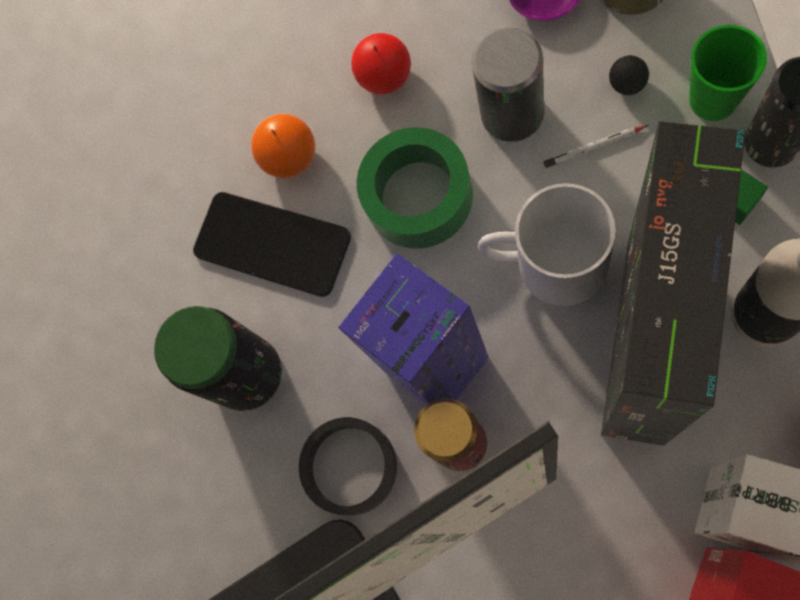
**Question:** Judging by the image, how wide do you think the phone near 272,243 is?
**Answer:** 77 millimeters.

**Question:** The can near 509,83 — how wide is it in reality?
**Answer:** 65 millimeters.

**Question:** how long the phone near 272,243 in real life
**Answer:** 160 millimeters.

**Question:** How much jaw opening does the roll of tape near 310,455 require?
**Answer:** 94 millimeters.

